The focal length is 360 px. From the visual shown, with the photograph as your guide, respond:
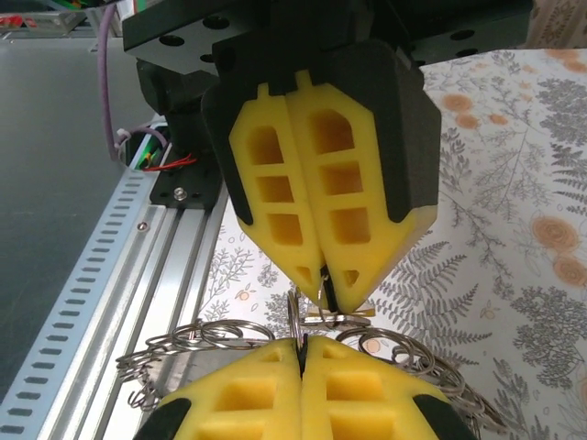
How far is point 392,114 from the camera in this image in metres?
0.073

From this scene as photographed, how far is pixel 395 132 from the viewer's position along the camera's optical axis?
0.074m

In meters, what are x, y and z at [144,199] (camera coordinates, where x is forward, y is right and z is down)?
(0.390, -0.166, -0.022)

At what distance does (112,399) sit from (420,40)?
0.992 feet

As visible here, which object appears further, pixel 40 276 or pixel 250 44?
pixel 40 276

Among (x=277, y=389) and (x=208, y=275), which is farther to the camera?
(x=208, y=275)

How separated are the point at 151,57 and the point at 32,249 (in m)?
0.344

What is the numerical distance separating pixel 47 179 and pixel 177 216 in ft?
0.600

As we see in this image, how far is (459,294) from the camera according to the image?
301 millimetres

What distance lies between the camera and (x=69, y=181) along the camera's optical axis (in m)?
0.415

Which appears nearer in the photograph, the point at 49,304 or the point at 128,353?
the point at 128,353

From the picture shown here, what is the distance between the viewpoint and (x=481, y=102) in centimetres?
46.7

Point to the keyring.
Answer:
[293, 319]

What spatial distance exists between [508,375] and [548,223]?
163 mm

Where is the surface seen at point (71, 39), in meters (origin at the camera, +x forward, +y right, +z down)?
(0.653, -0.415, -0.332)

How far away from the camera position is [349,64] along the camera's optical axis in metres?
0.073

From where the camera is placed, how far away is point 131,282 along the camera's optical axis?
32.6cm

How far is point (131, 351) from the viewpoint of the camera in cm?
28.7
